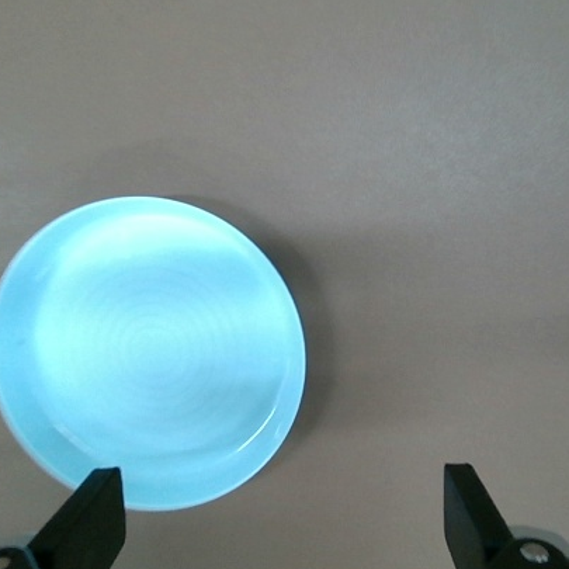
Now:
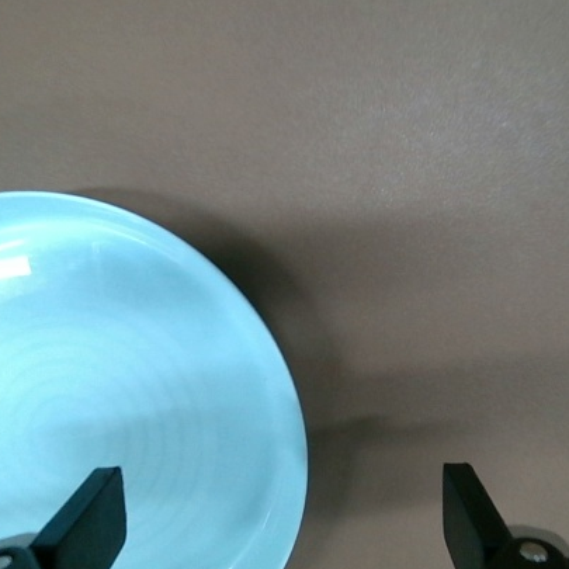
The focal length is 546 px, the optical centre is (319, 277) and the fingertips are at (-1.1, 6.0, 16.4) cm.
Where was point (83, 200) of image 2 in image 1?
[179, 204]
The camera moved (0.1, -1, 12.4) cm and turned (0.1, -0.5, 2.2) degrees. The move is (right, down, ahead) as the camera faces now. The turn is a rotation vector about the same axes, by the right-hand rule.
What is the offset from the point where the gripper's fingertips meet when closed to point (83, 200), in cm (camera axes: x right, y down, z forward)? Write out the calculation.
Match in image 1: (179, 204)
Lens distortion: small
Corrected for the turn = (179, 204) rotated by (-0.1, 0.5, -2.2) degrees = (181, 210)
Shift in x = 181 - 83 = 98 px
Pixels from centre = 181 - 319 = -138 px
Depth = (focal length · move right - pixels from centre · move ahead) / shift = (546 · 0.1 - (-138) · 12.4) / 98 = (54.6 - (-1711.2)) / 98 = 1765.8 / 98 = 18.0 cm
Right of the camera = (x - centre x) · depth / focal length = (83 - 319) · 18.0 / 546 = -7.8 cm
Down from the camera = (y - centre y) · depth / focal length = (200 - 277) · 18.0 / 546 = -2.5 cm
From the fingertips = (right, down, depth) - fingertips = (-7.8, -2.5, 18.0) - (-1.1, 6.0, 16.4) = (-6.7, -8.5, 1.6) cm
Between the fingers? no
